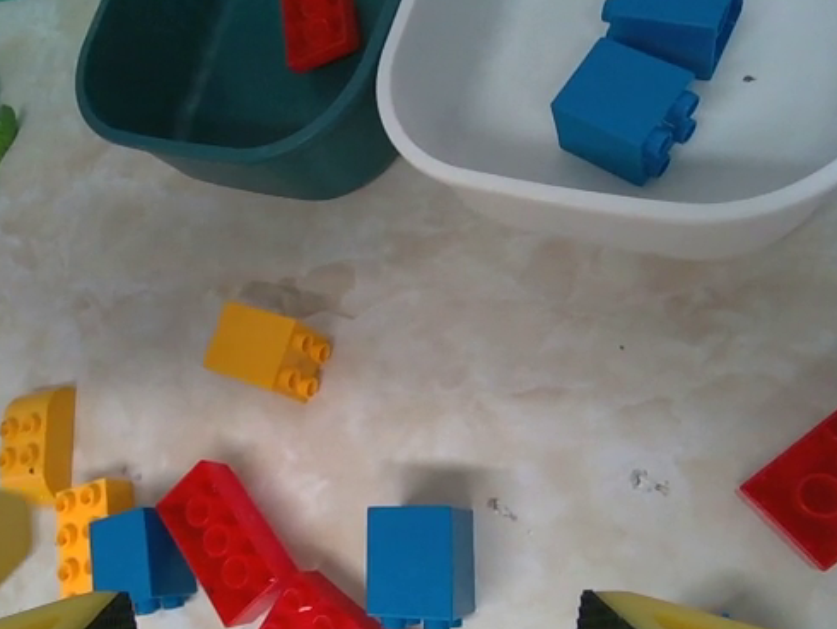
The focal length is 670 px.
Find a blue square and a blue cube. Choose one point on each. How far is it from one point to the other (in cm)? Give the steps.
Blue square: pixel (673, 9), depth ≈ 23.9 cm
Blue cube: pixel (419, 544), depth ≈ 23.5 cm
Difference across the image ≈ 21.2 cm
Depth difference = 23.9 - 23.5 = 0.4 cm
Distance = sqrt(difference across the image^2 + depth difference^2) = sqrt(21.2^2 + 0.4^2) = 21.2 cm
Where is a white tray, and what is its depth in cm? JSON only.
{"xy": [492, 29], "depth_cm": 29.5}
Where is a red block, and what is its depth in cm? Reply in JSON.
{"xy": [829, 493], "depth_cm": 19.9}
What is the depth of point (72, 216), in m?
0.40
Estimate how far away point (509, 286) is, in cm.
27.7
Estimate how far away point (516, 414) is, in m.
0.26
